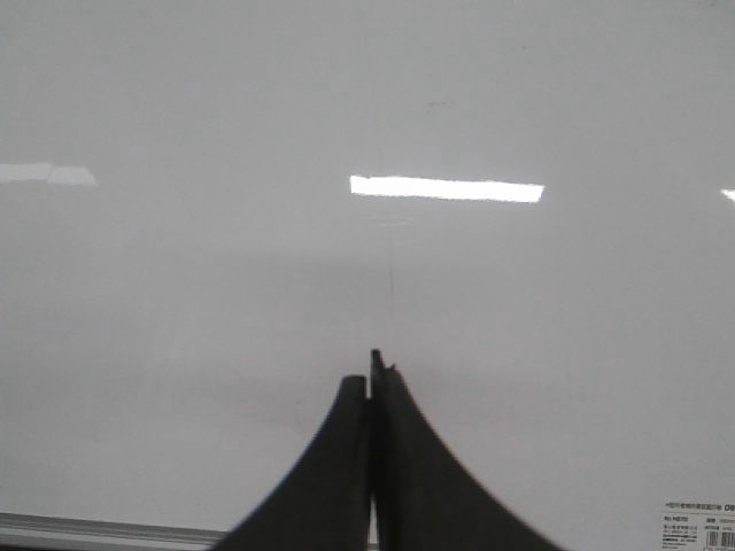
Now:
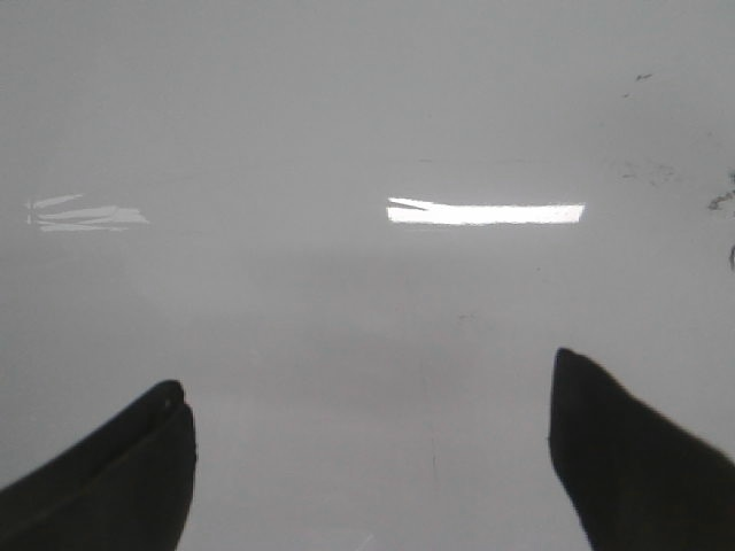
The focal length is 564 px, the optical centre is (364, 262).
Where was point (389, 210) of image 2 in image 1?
out of view
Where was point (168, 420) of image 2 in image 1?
on the gripper
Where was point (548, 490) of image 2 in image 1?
[521, 303]
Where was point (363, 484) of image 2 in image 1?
[308, 298]
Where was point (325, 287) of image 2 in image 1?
[270, 66]
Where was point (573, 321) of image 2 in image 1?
[560, 111]
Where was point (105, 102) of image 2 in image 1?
out of view
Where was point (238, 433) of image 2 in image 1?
[159, 239]
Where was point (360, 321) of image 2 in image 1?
[310, 108]
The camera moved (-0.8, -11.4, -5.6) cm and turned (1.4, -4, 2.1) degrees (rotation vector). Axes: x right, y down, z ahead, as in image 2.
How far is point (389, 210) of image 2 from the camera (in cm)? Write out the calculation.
In image 1: out of view, so can't triangulate
Depth ~ 36.8 cm
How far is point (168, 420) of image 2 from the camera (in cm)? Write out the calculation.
In image 1: it moves with the camera, so can't triangulate
Depth ~ 10.1 cm
